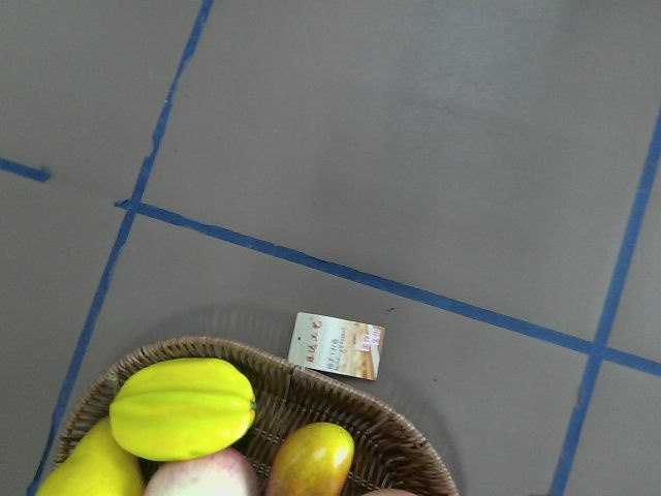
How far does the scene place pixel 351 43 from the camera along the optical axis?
1.359ft

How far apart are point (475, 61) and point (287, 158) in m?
0.178

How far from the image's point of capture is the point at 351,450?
0.338 m

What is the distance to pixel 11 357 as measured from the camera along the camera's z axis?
42.0 centimetres

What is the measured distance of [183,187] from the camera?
1.370ft

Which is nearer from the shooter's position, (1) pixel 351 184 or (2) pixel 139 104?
(1) pixel 351 184

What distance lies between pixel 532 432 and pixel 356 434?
13.5 cm

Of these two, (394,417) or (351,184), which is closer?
(394,417)

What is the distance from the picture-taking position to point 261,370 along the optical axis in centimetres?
35.7

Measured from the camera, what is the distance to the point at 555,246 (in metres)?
0.378

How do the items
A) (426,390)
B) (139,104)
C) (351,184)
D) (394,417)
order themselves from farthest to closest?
(139,104)
(351,184)
(426,390)
(394,417)

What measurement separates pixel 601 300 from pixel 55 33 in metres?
0.534

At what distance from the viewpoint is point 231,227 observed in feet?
1.342

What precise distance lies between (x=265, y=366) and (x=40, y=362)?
216 mm

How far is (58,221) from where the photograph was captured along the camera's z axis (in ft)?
1.403

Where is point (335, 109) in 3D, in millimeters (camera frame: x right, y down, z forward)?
(3, -118, 410)

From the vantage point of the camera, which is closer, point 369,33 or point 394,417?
point 394,417

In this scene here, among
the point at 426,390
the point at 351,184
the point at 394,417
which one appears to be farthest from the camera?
the point at 351,184

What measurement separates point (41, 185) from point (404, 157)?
327 millimetres

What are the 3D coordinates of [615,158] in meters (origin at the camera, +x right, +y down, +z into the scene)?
(0.226, -0.070, 0.380)

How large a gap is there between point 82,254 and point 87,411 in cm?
13.6

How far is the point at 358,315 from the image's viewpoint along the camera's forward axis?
38.9 centimetres

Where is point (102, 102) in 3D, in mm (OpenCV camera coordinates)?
(-209, -131, 435)
